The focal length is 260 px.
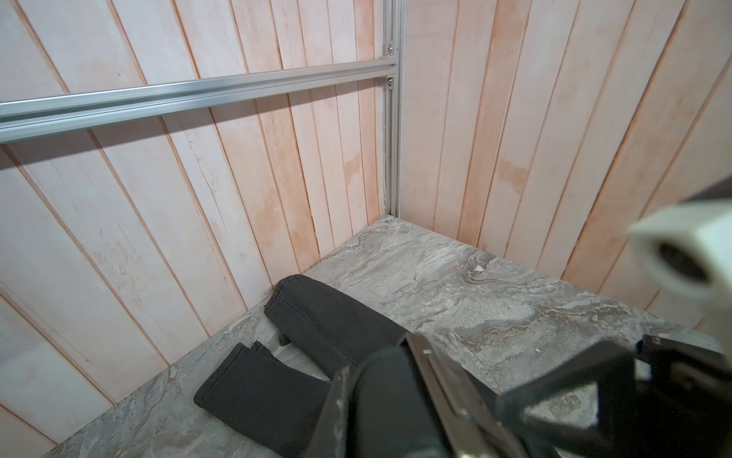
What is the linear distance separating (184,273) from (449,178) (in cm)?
58.5

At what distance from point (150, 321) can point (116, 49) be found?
338mm

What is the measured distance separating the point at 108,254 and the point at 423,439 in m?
0.437

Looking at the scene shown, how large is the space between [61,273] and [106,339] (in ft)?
0.350

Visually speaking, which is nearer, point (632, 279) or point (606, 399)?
point (606, 399)

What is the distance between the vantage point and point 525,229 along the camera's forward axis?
0.571 meters

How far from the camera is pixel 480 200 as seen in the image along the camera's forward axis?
0.612 meters

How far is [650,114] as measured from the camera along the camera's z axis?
0.384 metres

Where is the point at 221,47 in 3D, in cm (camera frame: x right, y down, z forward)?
(-19.5, -24.8, 36.2)

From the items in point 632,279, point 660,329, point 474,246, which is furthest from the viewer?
point 474,246

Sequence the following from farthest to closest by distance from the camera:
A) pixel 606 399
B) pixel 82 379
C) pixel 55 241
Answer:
pixel 82 379, pixel 55 241, pixel 606 399

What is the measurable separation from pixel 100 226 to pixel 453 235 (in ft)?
2.278

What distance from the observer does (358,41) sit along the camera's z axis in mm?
521

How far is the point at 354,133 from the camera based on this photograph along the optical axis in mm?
587

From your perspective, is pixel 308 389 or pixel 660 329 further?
pixel 660 329

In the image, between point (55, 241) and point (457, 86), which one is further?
point (457, 86)

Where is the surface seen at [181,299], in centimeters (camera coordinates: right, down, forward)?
(-28.7, 9.8, 41.3)

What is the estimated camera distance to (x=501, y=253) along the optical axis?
63.0cm

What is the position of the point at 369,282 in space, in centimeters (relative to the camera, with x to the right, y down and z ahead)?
(2.2, 9.7, 55.1)

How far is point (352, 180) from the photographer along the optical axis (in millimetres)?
628

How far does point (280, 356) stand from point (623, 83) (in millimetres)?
670

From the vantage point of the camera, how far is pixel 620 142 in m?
0.417

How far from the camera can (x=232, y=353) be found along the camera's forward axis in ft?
1.394
